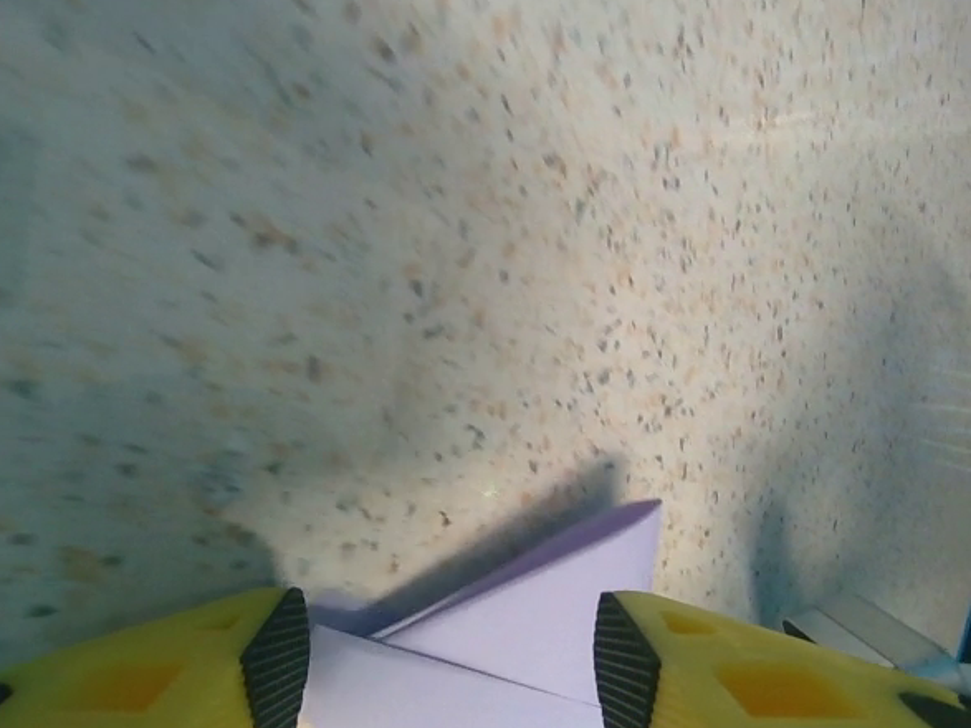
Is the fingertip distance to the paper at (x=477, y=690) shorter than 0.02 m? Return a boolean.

False

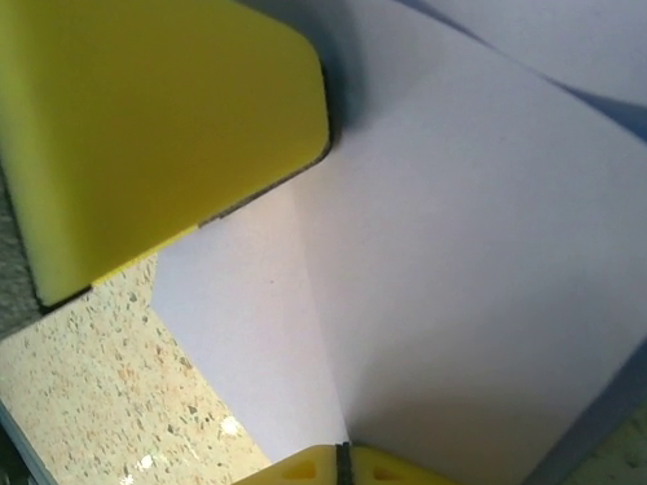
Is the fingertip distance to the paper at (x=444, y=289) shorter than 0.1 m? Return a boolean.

True

